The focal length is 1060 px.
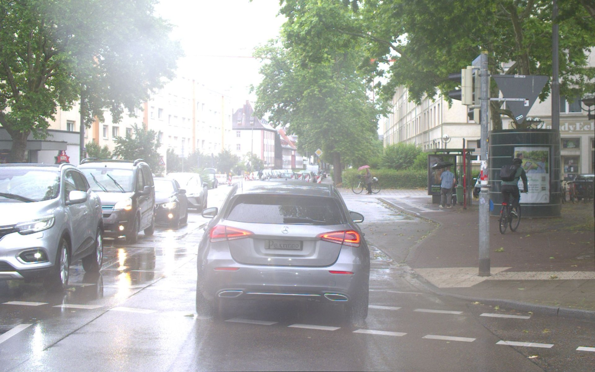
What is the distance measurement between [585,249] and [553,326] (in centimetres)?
1014

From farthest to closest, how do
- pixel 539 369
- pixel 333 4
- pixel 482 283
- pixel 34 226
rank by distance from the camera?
1. pixel 333 4
2. pixel 482 283
3. pixel 34 226
4. pixel 539 369

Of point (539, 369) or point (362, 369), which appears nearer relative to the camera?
point (539, 369)

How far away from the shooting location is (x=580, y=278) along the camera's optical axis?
51.9ft

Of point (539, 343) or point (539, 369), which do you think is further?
point (539, 343)

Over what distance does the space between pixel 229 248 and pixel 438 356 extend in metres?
2.24

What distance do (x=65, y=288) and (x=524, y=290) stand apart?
6.35 meters

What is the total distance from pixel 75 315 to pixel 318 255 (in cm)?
438

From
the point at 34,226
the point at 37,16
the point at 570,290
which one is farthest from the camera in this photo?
the point at 37,16

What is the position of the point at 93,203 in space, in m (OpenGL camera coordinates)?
(-2.64, -0.28, -13.86)

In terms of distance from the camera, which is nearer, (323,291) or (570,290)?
(323,291)

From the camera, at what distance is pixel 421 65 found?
4255cm

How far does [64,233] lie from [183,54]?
159 feet

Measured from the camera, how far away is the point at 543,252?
67.8 feet

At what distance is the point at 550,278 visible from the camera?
630 inches

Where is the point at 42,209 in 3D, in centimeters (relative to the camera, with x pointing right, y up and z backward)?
(-300, -32, -1259)

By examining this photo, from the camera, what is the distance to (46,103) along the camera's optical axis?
56.3 metres

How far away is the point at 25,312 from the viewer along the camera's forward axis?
12.4 metres

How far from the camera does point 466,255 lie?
20244 mm

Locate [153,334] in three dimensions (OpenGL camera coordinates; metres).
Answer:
(-1.35, -1.43, -10.09)

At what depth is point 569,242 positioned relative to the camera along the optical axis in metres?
23.3

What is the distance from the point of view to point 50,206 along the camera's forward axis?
1279cm

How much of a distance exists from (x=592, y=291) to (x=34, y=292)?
283 inches
